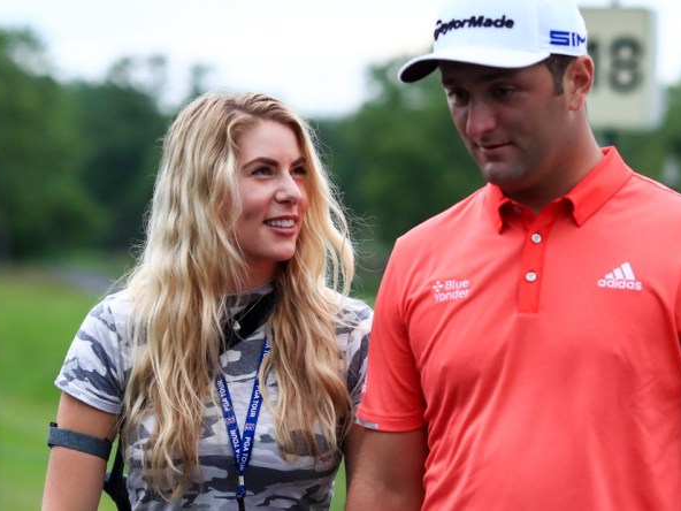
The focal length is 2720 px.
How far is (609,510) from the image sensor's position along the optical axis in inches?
239

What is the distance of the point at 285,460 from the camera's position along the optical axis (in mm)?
7578

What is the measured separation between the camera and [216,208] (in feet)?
25.8

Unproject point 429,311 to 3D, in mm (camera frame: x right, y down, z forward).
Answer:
(217, 136, 6607)

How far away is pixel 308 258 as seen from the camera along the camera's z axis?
8253 mm

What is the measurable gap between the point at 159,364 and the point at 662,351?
2.07 meters

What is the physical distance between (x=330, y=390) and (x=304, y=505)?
34 cm

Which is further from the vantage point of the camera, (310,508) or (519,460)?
(310,508)

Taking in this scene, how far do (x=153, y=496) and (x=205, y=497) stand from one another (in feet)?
0.60

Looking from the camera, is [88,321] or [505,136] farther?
[88,321]

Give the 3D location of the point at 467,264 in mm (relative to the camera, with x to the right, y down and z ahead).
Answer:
(308, 21, 6590)

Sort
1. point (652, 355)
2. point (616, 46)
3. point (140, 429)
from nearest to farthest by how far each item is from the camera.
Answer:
point (652, 355) < point (140, 429) < point (616, 46)

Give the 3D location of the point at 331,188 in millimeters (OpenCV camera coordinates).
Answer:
(-28, -217, 8783)

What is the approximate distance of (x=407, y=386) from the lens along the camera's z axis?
22.5 ft

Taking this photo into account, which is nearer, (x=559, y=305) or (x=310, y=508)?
(x=559, y=305)

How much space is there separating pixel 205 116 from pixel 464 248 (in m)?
1.49

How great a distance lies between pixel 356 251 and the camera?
9.15 metres

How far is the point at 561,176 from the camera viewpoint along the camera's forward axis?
6422mm

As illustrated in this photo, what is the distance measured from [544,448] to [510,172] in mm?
645

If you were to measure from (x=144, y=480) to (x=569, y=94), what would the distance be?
6.38 feet

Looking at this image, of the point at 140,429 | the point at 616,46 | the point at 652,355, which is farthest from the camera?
the point at 616,46

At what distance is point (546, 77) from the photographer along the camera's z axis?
246 inches

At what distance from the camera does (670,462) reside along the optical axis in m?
6.07
